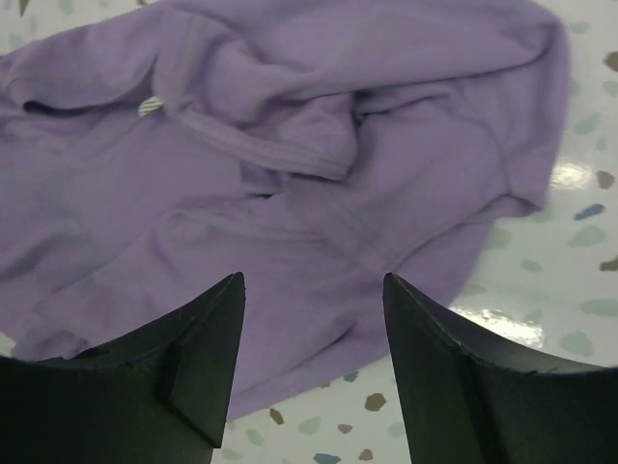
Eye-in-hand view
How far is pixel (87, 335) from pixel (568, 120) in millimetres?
About 348 millimetres
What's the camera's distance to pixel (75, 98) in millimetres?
About 260 millimetres
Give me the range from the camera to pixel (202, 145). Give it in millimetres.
About 260 millimetres
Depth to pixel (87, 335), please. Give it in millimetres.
About 276 millimetres
